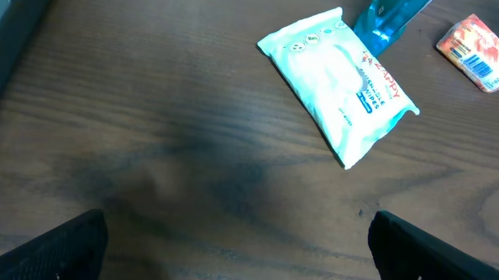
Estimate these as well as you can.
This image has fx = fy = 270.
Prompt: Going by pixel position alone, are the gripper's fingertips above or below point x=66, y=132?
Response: below

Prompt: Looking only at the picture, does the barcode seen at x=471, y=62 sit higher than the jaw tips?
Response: yes

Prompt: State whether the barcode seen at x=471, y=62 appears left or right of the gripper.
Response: right

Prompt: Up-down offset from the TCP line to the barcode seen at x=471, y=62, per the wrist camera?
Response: up 12 millimetres

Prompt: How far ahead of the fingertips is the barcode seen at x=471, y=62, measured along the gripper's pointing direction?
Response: 213 millimetres

